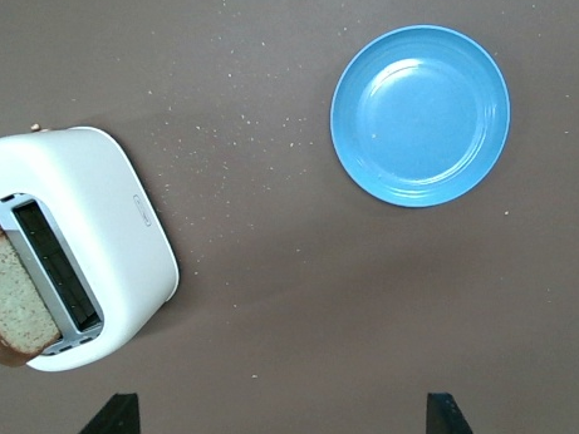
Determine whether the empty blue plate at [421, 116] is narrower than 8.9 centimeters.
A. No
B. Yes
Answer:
A
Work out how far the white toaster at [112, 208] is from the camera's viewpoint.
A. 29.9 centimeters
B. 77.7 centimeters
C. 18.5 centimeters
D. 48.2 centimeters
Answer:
D
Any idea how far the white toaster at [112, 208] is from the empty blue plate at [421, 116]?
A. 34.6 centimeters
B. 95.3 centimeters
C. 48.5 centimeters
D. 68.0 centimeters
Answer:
A
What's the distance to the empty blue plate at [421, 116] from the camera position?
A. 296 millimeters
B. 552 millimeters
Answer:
B
